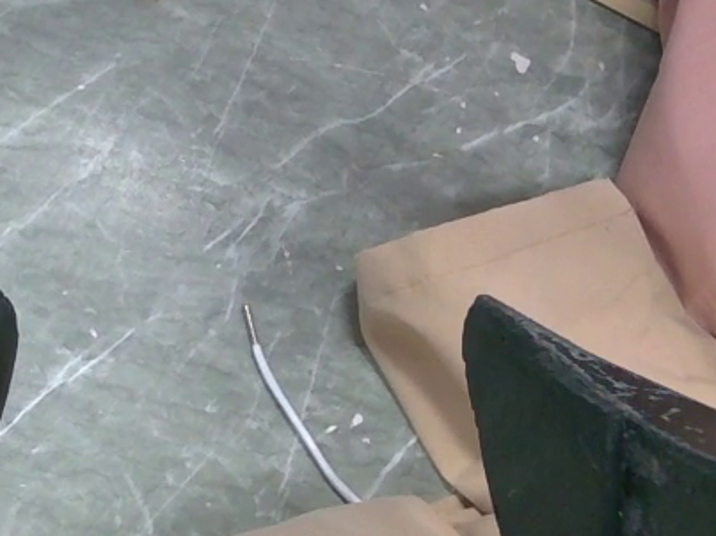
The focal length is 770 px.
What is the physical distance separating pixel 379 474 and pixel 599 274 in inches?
5.62

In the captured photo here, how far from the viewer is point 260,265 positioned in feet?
1.192

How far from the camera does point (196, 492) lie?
331 millimetres

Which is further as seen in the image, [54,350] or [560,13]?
[560,13]

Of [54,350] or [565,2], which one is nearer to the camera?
[54,350]

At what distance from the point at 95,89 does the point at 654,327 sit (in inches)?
11.83

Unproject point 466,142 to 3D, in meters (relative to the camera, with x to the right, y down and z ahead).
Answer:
(0.057, -0.067, 0.417)

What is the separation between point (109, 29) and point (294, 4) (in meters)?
0.099

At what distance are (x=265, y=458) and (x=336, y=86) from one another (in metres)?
0.190

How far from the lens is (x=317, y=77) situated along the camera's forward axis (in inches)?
15.57

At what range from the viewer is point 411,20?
42.3 centimetres

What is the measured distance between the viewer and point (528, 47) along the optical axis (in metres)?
0.445

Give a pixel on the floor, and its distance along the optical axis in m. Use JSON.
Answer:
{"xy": [237, 311], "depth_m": 0.354}

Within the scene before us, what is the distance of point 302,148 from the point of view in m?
0.384

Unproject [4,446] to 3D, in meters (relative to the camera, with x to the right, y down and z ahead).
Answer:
(-0.147, 0.075, 0.309)

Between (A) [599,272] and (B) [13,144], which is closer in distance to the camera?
(B) [13,144]

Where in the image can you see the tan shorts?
(530, 302)

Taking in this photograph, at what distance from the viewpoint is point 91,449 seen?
0.320 meters

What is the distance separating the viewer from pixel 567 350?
0.116 metres
